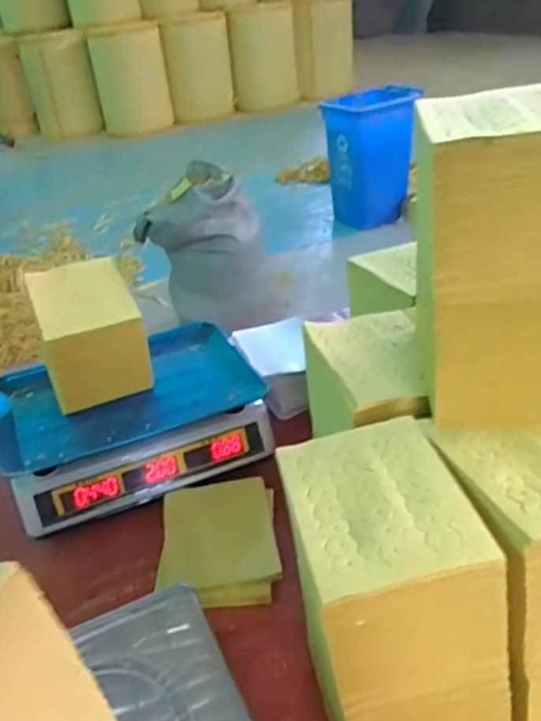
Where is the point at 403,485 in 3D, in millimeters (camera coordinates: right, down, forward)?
(95, 90, 452)

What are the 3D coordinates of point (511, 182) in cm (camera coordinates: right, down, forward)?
(16.3, -12.0, 44.0)

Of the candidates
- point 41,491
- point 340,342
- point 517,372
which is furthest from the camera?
point 41,491

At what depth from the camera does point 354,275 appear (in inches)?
32.58

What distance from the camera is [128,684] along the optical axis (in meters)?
0.45

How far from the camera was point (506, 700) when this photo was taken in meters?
0.44

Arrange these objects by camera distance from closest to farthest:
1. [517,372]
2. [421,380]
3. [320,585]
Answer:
[320,585] < [517,372] < [421,380]

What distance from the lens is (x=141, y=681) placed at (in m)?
0.46

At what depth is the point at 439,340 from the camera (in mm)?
493

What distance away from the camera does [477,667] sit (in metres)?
0.42

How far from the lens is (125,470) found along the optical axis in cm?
74.4

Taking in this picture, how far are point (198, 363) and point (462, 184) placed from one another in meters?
0.50

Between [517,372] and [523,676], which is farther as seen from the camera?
[517,372]

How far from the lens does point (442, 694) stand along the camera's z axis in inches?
16.96

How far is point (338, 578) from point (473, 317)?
218 millimetres

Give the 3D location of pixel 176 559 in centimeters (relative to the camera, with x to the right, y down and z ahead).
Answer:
(-10.2, 21.6, 67.8)

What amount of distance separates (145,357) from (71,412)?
0.381 feet

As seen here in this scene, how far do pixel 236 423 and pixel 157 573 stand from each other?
7.94 inches

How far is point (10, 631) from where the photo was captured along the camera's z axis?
0.26m

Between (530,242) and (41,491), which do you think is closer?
(530,242)

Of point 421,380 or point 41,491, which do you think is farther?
point 41,491

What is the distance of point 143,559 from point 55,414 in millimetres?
214

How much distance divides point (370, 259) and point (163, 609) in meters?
0.51
